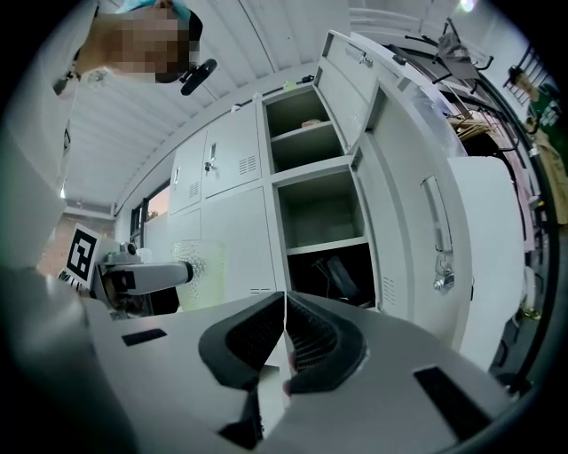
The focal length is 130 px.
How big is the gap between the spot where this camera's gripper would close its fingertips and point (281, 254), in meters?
0.27

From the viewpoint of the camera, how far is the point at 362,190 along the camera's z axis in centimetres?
32.6

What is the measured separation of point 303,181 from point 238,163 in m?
0.26

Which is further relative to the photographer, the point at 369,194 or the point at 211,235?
the point at 211,235

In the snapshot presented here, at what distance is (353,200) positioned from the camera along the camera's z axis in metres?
0.56

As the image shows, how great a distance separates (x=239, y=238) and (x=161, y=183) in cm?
278.9

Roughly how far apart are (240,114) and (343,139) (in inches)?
19.22

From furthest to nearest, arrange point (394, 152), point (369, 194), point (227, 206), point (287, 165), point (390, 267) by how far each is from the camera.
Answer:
point (287, 165) > point (227, 206) > point (369, 194) > point (390, 267) > point (394, 152)

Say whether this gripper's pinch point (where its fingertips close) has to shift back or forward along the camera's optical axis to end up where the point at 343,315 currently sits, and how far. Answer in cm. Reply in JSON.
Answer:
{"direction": "back", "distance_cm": 4.0}

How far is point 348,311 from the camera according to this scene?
70mm

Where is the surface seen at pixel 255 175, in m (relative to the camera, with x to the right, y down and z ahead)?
(-0.099, -0.174, 0.432)

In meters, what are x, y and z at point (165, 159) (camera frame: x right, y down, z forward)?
(-1.767, -1.005, 1.484)

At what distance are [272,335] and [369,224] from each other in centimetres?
33.5

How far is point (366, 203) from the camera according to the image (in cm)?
32.0

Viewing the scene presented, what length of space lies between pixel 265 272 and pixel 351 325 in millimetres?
347

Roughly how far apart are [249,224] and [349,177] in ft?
1.24

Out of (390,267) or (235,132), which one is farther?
(235,132)

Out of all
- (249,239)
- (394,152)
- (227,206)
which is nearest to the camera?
(394,152)

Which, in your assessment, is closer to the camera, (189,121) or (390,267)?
(390,267)

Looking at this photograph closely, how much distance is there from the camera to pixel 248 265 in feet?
1.30

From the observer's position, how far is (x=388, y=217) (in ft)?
0.74

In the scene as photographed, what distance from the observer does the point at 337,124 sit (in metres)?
0.36

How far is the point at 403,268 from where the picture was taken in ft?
0.59

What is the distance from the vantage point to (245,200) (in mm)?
430

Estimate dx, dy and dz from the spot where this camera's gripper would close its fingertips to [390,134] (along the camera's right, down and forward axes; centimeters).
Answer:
(17.6, -20.0, 4.8)

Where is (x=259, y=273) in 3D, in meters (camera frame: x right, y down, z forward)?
(-0.074, 0.140, 0.385)

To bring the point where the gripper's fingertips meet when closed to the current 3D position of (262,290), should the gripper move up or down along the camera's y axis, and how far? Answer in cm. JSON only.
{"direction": "down", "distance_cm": 13.7}
